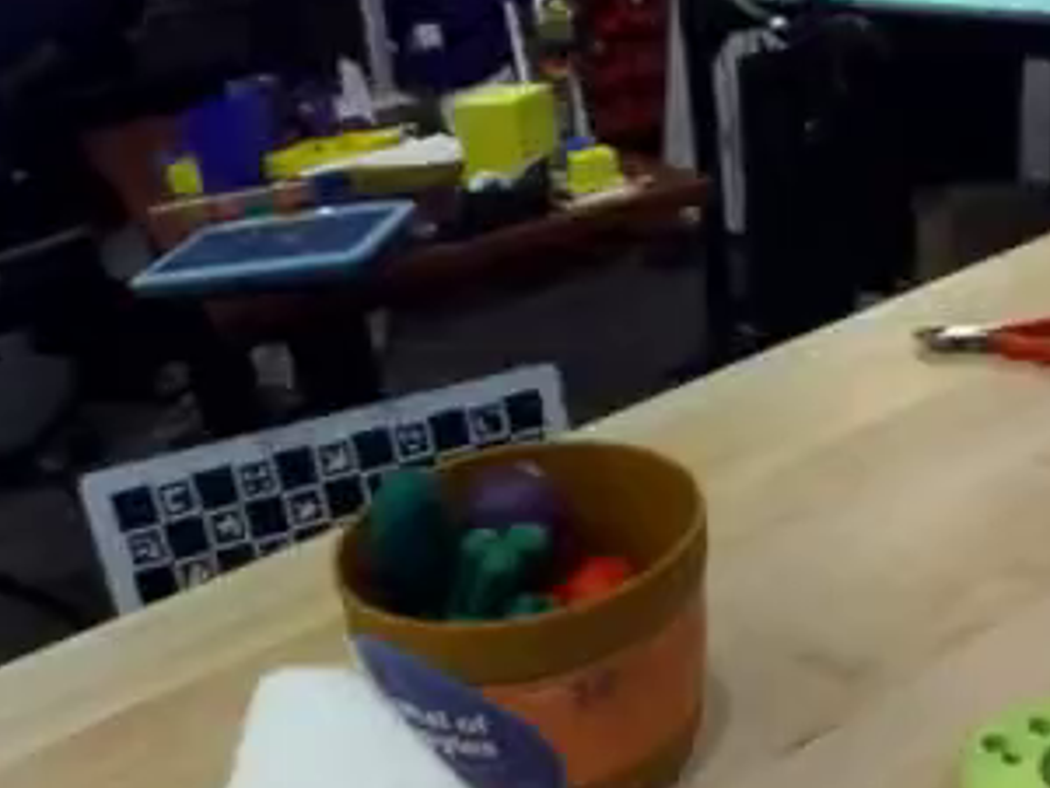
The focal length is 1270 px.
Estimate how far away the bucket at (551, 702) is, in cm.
45.2
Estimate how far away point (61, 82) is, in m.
3.74
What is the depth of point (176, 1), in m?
3.80
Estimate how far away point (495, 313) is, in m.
3.93
